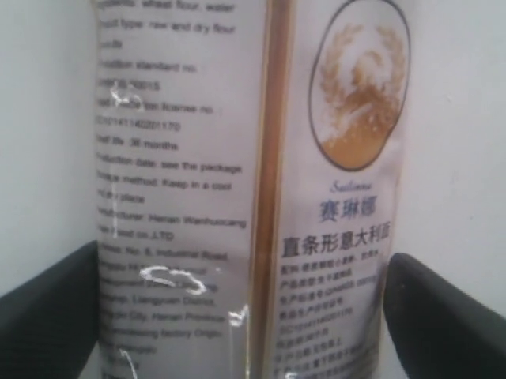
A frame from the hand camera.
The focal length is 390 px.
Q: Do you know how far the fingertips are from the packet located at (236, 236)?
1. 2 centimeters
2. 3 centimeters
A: 2
